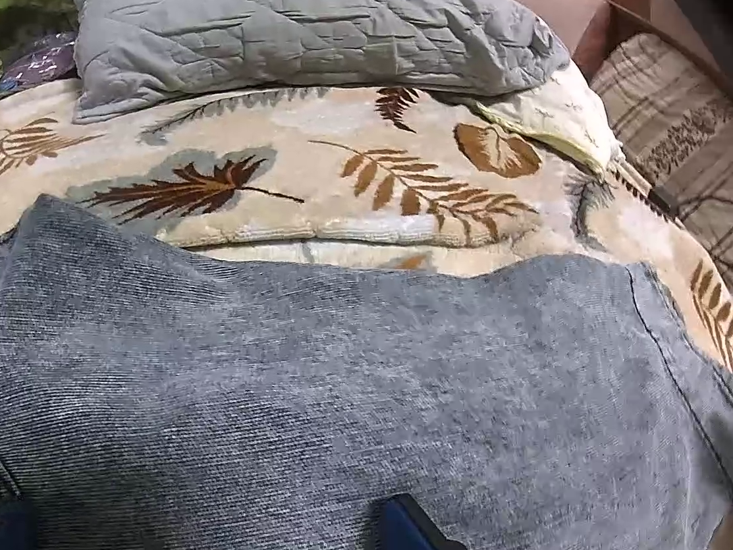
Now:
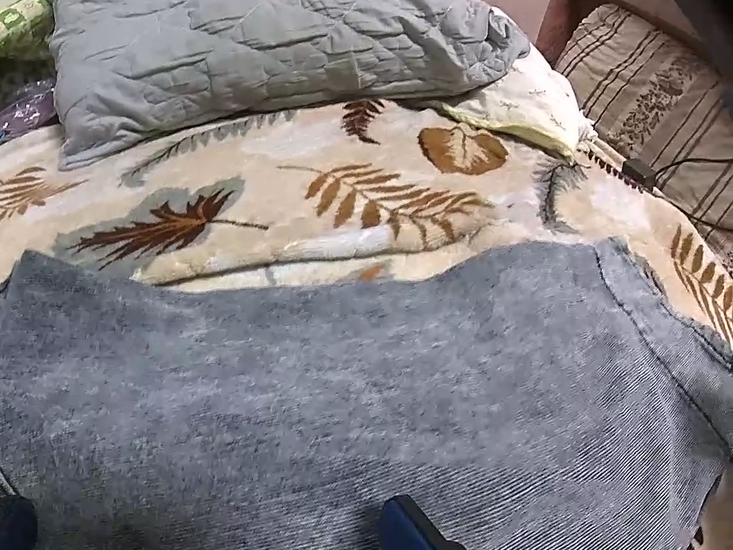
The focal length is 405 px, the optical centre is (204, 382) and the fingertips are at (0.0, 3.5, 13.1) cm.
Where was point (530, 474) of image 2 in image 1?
[572, 498]
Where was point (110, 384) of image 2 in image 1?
[131, 357]
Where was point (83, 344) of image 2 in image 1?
[100, 307]
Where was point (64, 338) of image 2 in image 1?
[78, 299]
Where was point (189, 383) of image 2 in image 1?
[224, 365]
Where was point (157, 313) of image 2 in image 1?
[186, 279]
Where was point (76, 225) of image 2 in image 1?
[90, 179]
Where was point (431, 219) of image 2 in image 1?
[472, 215]
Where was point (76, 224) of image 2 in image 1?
[90, 178]
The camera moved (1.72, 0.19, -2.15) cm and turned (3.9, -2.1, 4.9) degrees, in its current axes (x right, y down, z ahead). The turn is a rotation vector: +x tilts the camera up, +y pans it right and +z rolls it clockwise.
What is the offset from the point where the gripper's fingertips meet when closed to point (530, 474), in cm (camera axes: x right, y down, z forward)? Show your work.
Match in image 1: (572, 498)
Lens distortion: too large to triangulate
Estimated depth ≈ 10.6 cm
Right of the camera ≈ 11.5 cm
Down from the camera ≈ 3.3 cm
From the fingertips = (right, down, depth) - fingertips = (11.5, 3.3, 10.6) - (0.0, 3.5, 13.1) = (11.5, -0.2, -2.5) cm
Would closing now pinch that exact spot? no
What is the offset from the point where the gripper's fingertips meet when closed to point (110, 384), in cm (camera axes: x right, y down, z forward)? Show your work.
Match in image 1: (131, 357)
Lens distortion: small
Corrected for the turn = (131, 357) rotated by (-3.9, 2.1, -4.9) degrees = (146, 390)
Parallax in x = 146 - 110 = 36 px
Pixels from centre = 146 - 204 = -58 px
Depth = (focal length · move right - pixels from centre · move ahead) / parallax = (405 · 1.72 - (-58) · (-2.15)) / 36 = (696.6 - 124.7) / 36 = 571.9 / 36 = 15.9 cm
Right of the camera = (x - centre x) · depth / focal length = (110 - 204) · 15.9 / 405 = -3.7 cm
Down from the camera = (y - centre y) · depth / focal length = (384 - 382) · 15.9 / 405 = 0.1 cm
From the fingertips = (right, down, depth) - fingertips = (-3.7, 0.1, 15.9) - (0.0, 3.5, 13.1) = (-3.7, -3.4, 2.8) cm
Would closing now pinch that exact spot? no
